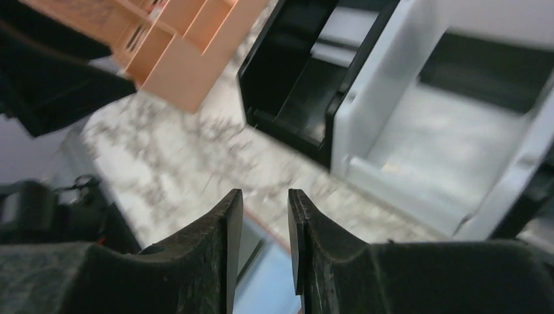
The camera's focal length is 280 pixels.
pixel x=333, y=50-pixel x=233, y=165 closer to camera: pixel x=333, y=50
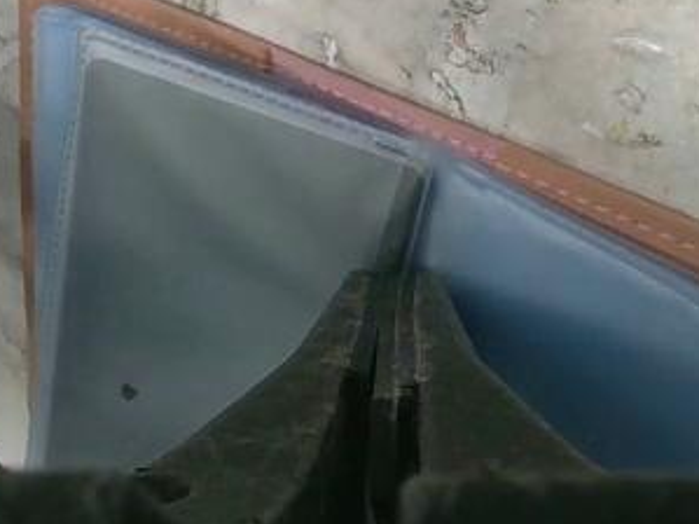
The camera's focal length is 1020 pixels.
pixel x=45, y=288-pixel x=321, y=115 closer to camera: pixel x=321, y=115
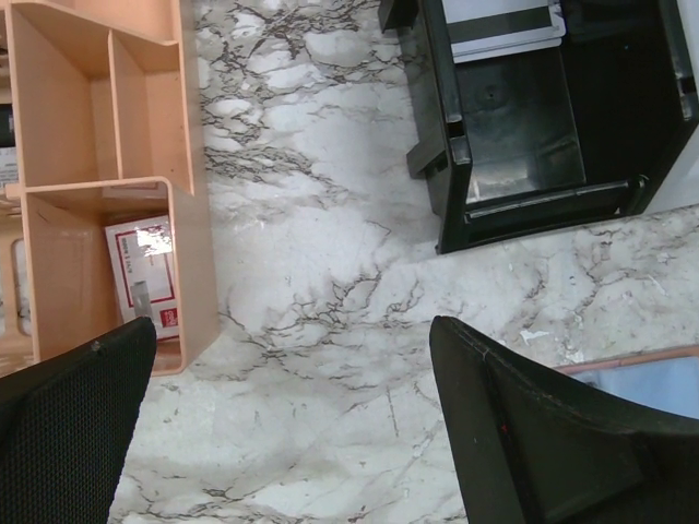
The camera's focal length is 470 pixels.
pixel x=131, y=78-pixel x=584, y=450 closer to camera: pixel x=584, y=450
